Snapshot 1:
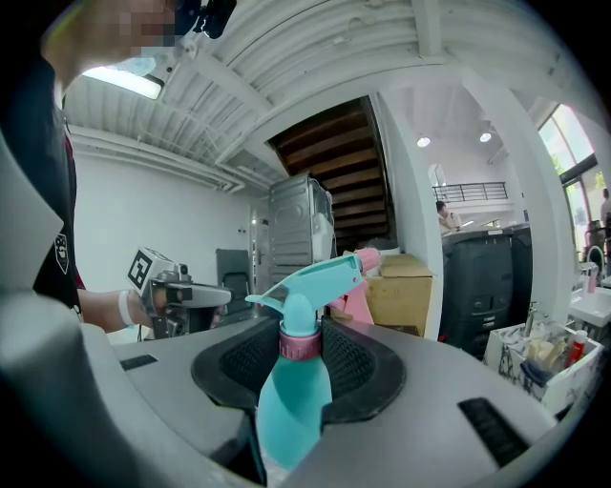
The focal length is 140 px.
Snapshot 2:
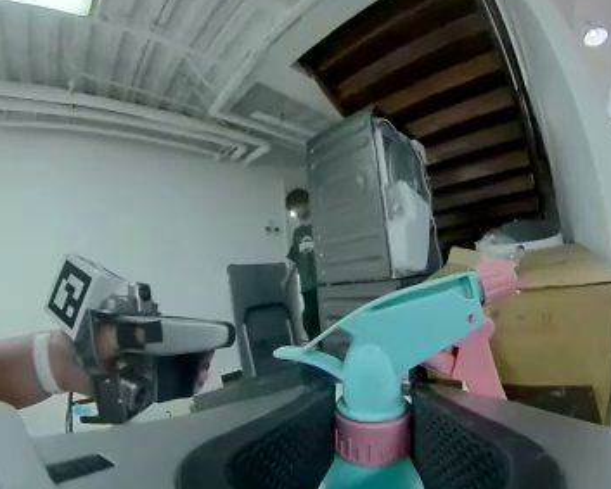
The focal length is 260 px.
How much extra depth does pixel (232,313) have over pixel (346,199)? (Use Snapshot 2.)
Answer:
42.6 inches, approximately.
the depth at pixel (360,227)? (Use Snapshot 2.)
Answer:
It's 46.9 inches away.
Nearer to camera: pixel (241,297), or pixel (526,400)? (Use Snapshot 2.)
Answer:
Going with pixel (526,400).
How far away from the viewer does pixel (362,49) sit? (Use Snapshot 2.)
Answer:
It's 59.5 inches away.
